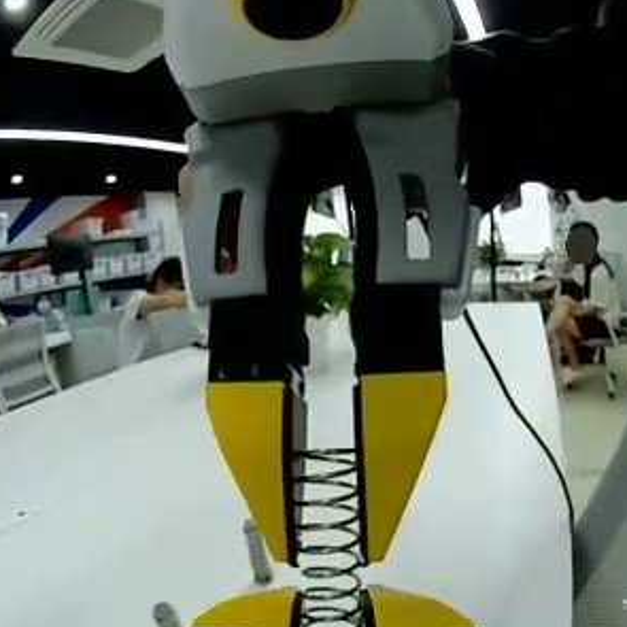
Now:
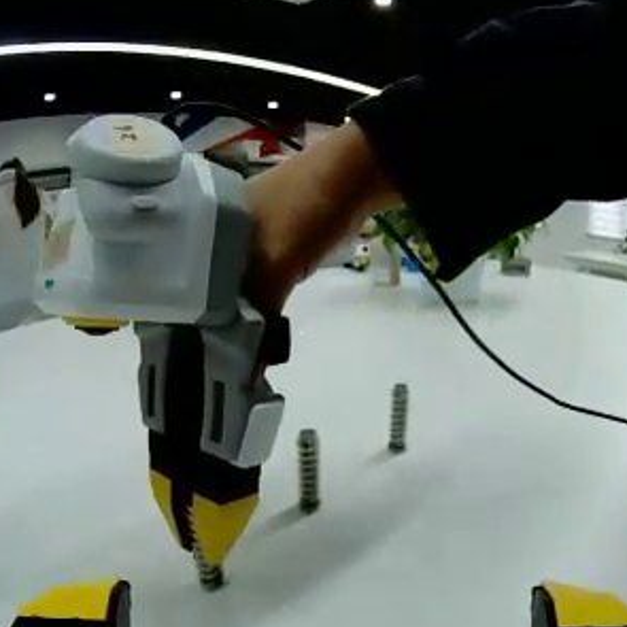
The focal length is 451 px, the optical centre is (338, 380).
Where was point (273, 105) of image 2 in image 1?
[111, 179]
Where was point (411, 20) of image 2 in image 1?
hidden
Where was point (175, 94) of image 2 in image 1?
[16, 178]
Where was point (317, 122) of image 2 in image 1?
[156, 190]
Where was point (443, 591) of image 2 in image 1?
out of view
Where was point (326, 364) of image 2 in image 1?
[179, 480]
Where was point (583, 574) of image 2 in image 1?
out of view
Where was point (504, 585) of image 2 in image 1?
out of view
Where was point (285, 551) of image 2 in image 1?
out of view
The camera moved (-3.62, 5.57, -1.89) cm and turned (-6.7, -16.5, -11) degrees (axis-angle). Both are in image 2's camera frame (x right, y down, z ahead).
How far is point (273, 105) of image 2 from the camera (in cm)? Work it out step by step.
In image 1: (111, 179)
Lens distortion: too large to triangulate
Estimated depth ≈ 544.9 cm
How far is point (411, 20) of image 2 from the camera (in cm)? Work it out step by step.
In image 1: hidden, so can't triangulate
Estimated depth ≈ 307.2 cm
